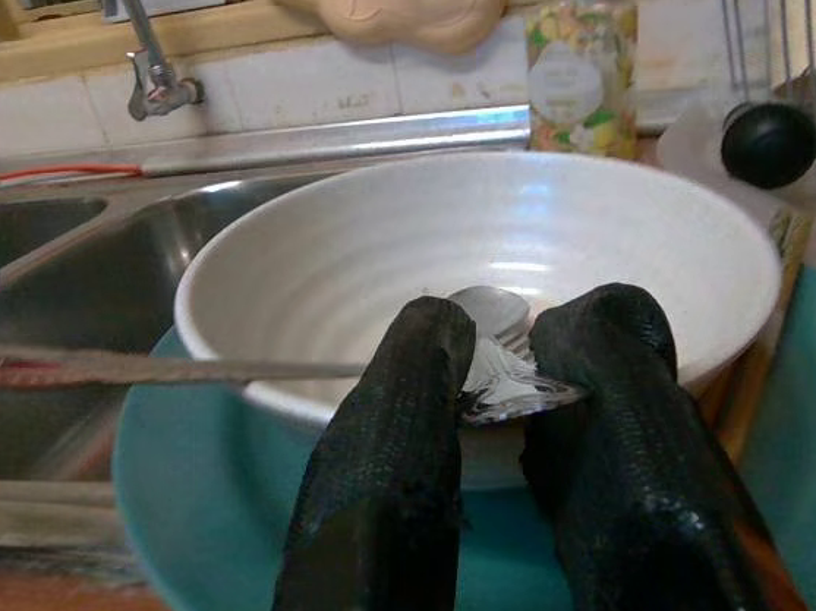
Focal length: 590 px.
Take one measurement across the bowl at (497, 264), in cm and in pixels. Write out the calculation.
Physical size ≈ 15.9 cm
Edge pixels: (208, 244), (778, 284)
Size in pixels = sqrt((778 - 208)^2 + (284 - 244)^2) = 571 px
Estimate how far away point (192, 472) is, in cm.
16.1
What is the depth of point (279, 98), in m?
0.62
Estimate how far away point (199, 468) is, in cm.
16.3
